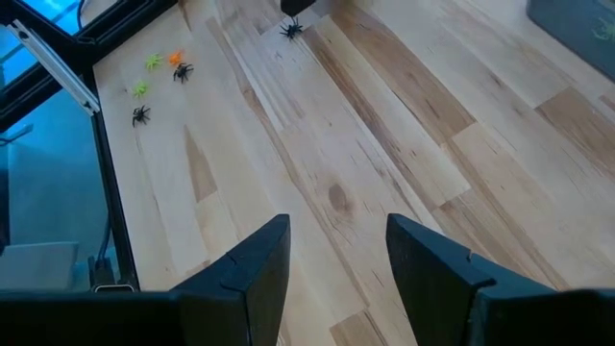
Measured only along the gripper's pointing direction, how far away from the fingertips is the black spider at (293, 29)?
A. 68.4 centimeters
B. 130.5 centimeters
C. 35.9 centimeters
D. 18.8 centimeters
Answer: C.
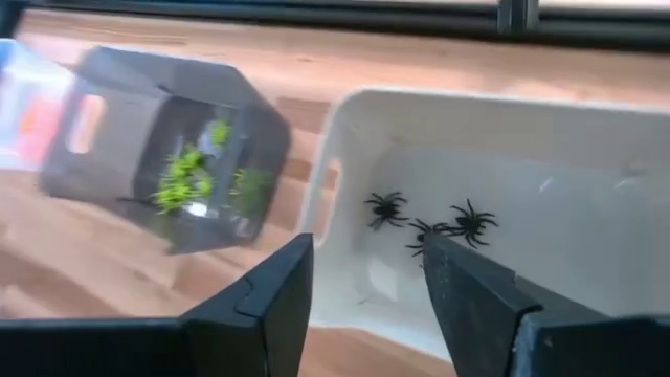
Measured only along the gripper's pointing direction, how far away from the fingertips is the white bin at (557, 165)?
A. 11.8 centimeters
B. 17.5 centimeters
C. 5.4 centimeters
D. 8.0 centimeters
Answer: A.
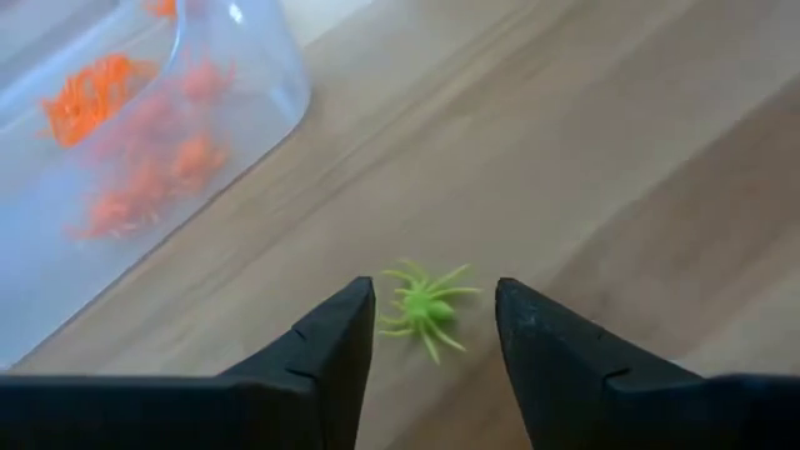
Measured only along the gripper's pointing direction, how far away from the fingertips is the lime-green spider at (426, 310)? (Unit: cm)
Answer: 2.0 centimeters.
